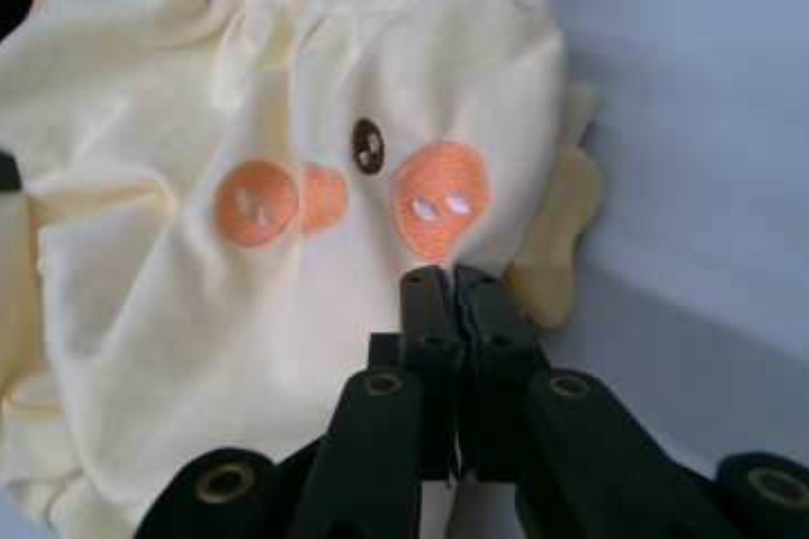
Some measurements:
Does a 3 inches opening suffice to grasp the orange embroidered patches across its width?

yep

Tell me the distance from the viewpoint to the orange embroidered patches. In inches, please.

4.8

